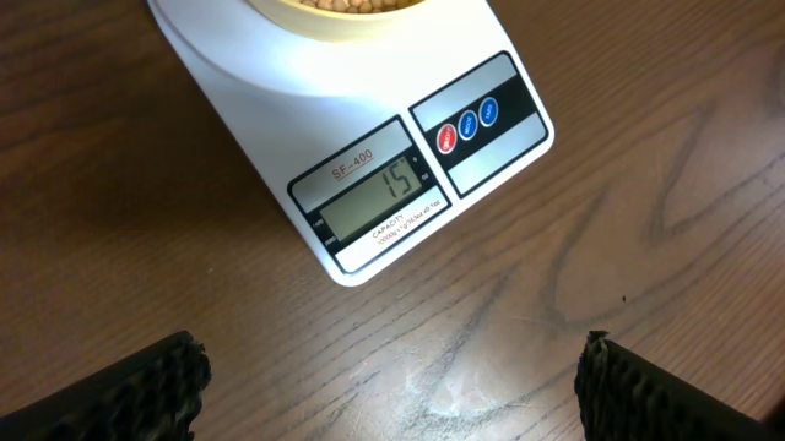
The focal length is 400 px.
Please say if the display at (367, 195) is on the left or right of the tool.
left

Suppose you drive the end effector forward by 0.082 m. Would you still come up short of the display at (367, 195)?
yep

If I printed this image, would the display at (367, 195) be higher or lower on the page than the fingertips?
higher

